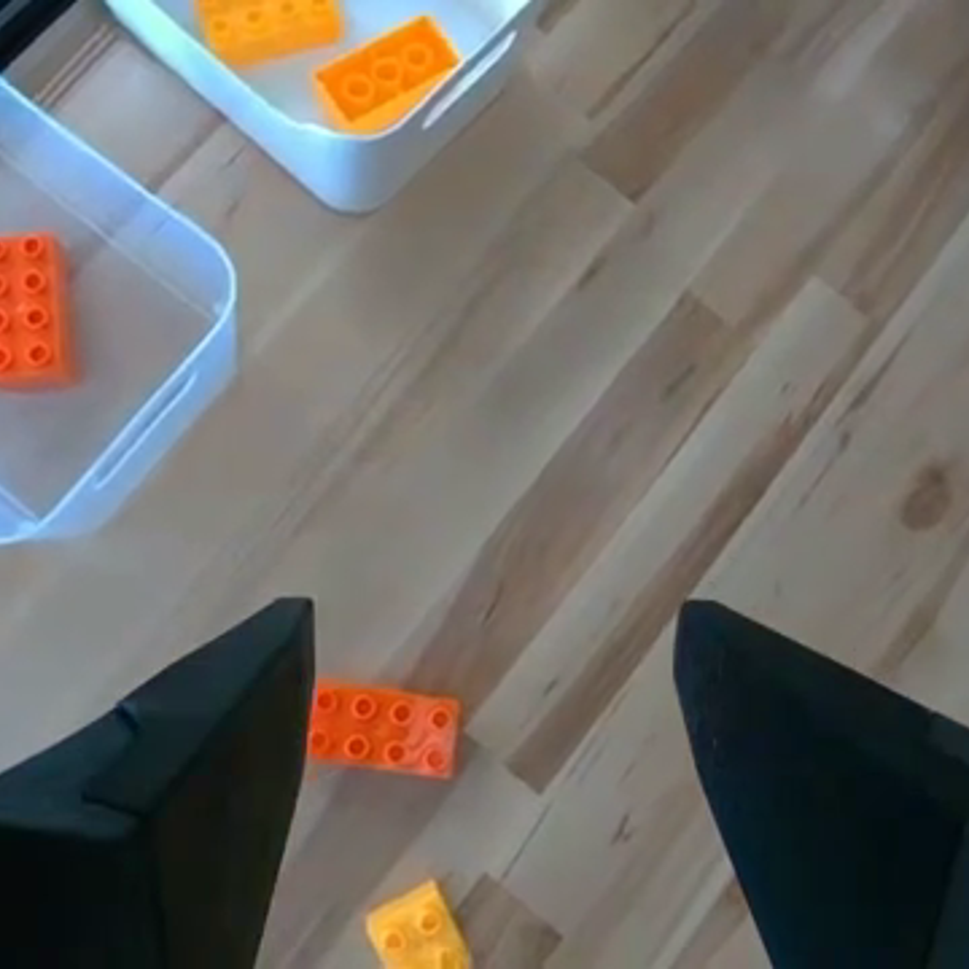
Query: How far to go forward till I'm level with the orange-yellow block @ (375, 82)?
(A) 33.8 centimetres (B) 20.8 centimetres
Result: A
Query: Horizontal alignment with the orange-yellow block @ (375, 82) requires moving which way, left or right?
(A) left (B) right
Result: A
Query: Need the vertical delta between the gripper's pointing axis and the orange-yellow block @ (375, 82) in end-effector coordinates.
(A) up by 9.6 centimetres (B) down by 9.6 centimetres
Result: A
